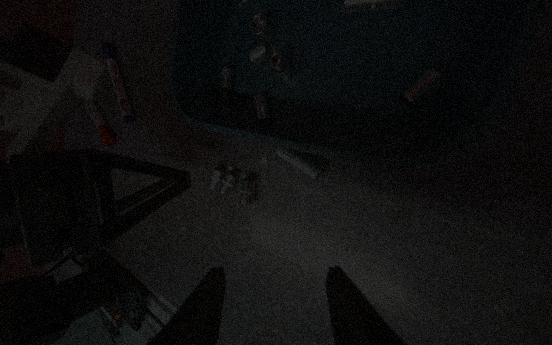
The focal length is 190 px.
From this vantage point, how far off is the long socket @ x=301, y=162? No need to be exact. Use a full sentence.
In this image, the depth of the long socket @ x=301, y=162 is roughly 19 cm.
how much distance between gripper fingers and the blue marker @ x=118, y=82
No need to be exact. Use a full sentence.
Distance from the claw tips to the blue marker @ x=118, y=82 is estimated at 40 cm.
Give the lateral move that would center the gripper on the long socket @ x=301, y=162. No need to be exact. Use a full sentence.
The left/right displacement of the long socket @ x=301, y=162 relative to the tool tip is 3 cm right.
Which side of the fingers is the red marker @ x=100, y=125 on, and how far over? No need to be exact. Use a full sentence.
The off-center distance of the red marker @ x=100, y=125 from the gripper centerline is 31 cm left.
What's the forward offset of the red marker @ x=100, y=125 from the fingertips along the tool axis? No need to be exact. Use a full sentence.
Depth-wise, along the approach, the red marker @ x=100, y=125 lies in front of the fingers by 28 cm.
